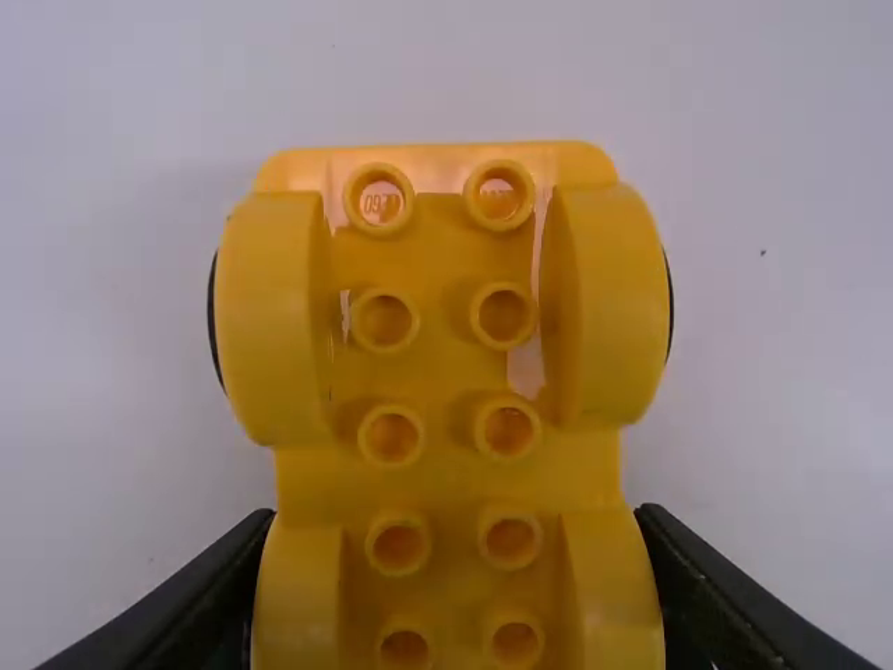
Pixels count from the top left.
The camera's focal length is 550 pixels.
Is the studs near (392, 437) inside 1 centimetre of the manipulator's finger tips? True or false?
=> false
